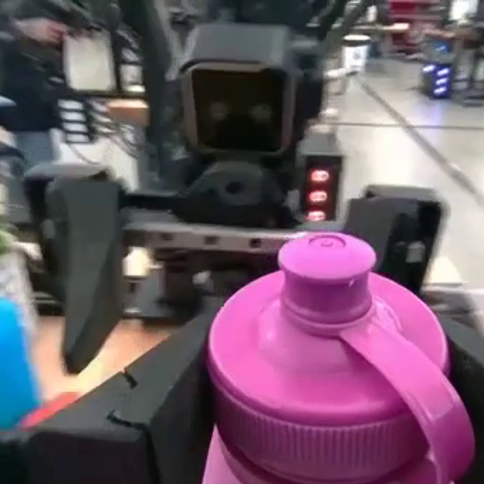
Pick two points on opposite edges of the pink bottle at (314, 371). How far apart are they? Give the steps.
Physical size ~ 4.2 cm
Edge pixels: (210, 371), (446, 371)
Size in the image = 446 - 210 = 236 px
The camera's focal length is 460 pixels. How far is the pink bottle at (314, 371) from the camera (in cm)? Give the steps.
Depth = focal length * physical size / size in the image = 460 * 4.2 / 236 = 8.2 cm
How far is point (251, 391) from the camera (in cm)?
7.9
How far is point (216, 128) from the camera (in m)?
0.204
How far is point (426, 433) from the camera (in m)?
0.072
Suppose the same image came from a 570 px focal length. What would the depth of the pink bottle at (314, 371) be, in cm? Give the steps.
Depth = focal length * physical size / size in the image = 570 * 4.2 / 236 = 10.1 cm
